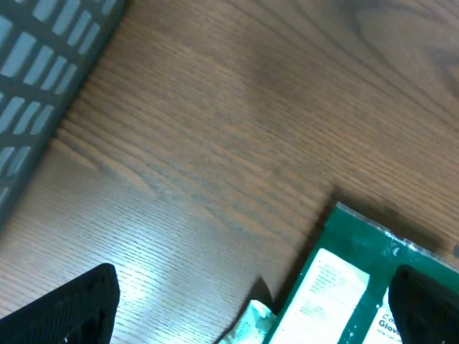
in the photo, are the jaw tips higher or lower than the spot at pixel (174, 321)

higher

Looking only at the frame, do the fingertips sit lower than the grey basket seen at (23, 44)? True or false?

true

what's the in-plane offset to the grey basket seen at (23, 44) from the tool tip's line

12.5 centimetres to the left and 6.1 centimetres up

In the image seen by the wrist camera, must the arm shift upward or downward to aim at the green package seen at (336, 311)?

down

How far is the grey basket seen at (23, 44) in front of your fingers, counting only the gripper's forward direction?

approximately 11.2 centimetres

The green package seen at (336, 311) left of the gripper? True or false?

false

